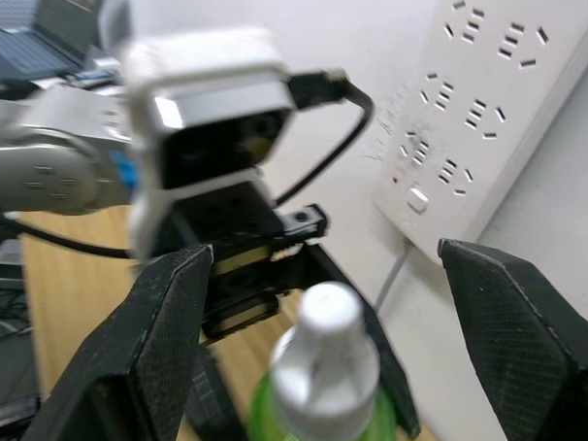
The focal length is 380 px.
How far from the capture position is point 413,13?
269 millimetres

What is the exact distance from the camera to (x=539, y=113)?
7.65 inches

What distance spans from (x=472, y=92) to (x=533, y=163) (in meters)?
0.059

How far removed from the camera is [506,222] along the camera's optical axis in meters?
0.253

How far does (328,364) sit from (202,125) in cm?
7.4

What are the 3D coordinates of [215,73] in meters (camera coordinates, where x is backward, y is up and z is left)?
(-0.108, 0.042, 0.023)

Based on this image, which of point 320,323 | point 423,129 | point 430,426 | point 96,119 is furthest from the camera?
point 430,426

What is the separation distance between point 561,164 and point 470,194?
52 mm

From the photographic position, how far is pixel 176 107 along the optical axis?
0.105 m

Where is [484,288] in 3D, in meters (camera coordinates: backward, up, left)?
(-0.082, -0.015, -0.042)

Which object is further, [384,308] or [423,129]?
[384,308]

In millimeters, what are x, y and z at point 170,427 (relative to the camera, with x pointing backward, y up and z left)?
(-71, -39, 23)

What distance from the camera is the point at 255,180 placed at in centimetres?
16.3

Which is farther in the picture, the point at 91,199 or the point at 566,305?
the point at 91,199

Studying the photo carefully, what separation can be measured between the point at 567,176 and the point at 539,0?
0.097m

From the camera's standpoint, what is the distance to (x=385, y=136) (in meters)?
0.319

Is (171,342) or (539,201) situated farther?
(539,201)

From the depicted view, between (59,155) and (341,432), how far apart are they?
0.596ft

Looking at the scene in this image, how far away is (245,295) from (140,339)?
4.04 inches

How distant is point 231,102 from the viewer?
110 millimetres

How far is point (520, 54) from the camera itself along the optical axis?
0.634 ft

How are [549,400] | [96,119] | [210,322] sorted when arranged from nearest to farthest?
[549,400] < [210,322] < [96,119]

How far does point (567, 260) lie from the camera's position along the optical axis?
22.8 centimetres
